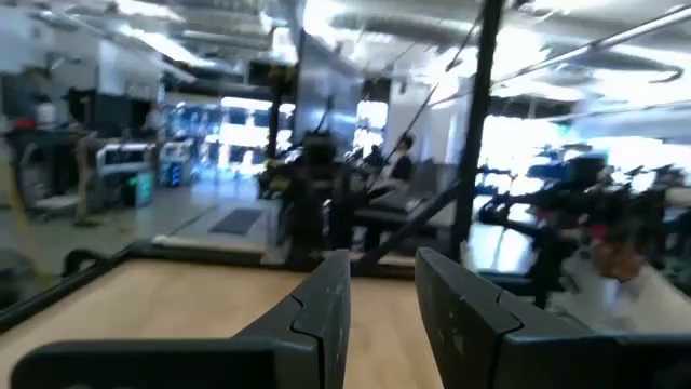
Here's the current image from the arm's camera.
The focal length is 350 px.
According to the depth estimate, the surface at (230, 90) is 5.26 m from the camera.
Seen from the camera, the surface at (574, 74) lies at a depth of 4.73 m.
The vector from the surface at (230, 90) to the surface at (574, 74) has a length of 4.90 m.
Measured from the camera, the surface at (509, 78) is 4.81 m away.
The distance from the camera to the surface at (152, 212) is 4.49 m.
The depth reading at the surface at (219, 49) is 5.17 m.
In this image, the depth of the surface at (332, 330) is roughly 0.07 m.
